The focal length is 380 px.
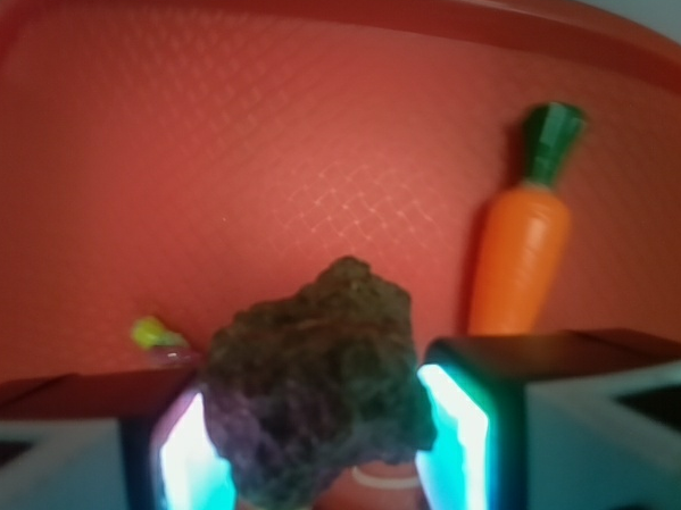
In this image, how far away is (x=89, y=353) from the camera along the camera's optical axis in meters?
0.164

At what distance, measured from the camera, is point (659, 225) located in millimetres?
164

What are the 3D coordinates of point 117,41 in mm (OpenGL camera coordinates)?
(-100, 97, -158)

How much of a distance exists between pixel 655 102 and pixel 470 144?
90 mm

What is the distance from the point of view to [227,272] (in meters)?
0.163

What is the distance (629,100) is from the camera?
0.528 ft

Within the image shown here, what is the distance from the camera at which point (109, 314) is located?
16.3 cm

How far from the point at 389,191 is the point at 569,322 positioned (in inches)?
3.86

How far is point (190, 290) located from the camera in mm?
163

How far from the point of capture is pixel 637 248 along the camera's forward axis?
0.164 meters

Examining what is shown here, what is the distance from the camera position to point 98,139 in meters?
0.160

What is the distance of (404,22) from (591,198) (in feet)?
0.364

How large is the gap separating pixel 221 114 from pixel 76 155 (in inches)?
2.76

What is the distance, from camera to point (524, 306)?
149mm

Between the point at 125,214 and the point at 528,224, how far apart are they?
0.170 meters

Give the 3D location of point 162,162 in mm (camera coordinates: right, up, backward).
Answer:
(-79, 41, -161)

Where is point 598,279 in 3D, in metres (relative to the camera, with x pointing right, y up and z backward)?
(0.114, -0.011, -0.164)

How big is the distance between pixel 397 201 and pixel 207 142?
0.087 m
